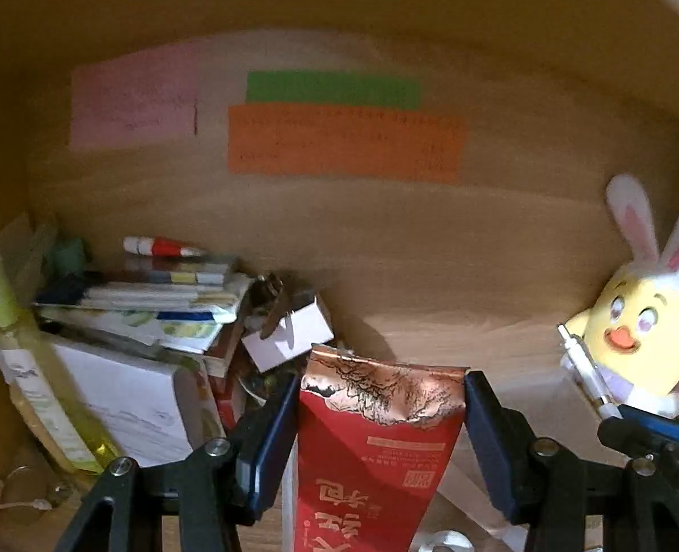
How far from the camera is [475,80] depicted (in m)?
0.255

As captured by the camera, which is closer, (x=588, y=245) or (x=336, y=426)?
(x=336, y=426)

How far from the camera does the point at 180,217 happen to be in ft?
1.003

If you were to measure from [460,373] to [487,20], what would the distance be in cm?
29.6

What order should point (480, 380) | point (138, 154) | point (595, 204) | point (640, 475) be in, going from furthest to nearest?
point (595, 204) > point (138, 154) > point (480, 380) > point (640, 475)

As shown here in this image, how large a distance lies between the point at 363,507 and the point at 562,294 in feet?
1.227

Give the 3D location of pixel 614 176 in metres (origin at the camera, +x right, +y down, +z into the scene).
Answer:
(0.300, -0.117, 0.289)

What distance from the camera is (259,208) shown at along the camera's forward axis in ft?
1.010

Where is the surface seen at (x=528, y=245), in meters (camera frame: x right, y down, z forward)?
(0.201, -0.034, 0.333)

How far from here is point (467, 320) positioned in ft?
1.232

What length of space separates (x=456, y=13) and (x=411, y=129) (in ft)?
0.390

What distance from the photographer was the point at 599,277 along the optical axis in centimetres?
35.3

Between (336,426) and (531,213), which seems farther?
(531,213)

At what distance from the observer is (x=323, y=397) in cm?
10.7

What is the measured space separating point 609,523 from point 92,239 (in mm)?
431

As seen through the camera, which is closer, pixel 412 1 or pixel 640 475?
pixel 640 475

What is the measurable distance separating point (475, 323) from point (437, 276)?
8.3 centimetres

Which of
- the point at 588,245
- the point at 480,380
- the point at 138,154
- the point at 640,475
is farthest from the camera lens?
the point at 588,245

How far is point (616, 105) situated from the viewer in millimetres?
251

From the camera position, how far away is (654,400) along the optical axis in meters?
0.222

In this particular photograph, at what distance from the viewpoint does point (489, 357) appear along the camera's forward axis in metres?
0.402

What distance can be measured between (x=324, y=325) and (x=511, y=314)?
23.3cm

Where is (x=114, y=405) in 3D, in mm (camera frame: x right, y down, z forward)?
(-175, 93, 212)
